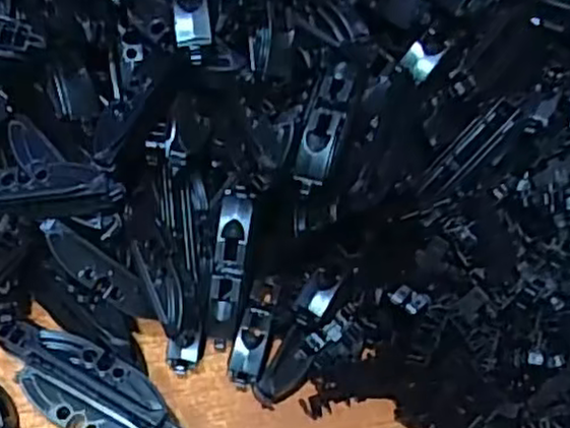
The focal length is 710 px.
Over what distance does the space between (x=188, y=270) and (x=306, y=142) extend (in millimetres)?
84

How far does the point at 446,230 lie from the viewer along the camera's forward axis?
360 millimetres

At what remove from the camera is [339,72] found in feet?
1.211

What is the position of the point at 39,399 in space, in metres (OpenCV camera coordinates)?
(-0.118, 0.088, 0.324)

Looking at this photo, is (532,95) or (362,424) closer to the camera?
(362,424)

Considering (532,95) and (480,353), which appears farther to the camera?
(532,95)

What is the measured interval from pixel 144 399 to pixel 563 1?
0.299 meters

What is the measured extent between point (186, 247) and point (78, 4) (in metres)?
0.123

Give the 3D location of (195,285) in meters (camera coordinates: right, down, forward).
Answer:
(-0.044, 0.035, 0.346)

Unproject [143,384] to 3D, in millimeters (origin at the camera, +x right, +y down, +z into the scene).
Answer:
(-65, 79, 317)

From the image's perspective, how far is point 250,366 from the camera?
0.350m

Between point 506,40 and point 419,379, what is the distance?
17.8 centimetres

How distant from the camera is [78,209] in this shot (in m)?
0.316

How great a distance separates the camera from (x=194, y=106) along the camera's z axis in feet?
1.185

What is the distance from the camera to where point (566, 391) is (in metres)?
0.346

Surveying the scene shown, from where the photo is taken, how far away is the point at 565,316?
35.6 cm

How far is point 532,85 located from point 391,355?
0.531ft

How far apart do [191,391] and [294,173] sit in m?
0.120

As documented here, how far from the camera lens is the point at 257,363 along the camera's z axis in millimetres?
351

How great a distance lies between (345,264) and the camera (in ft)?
1.199
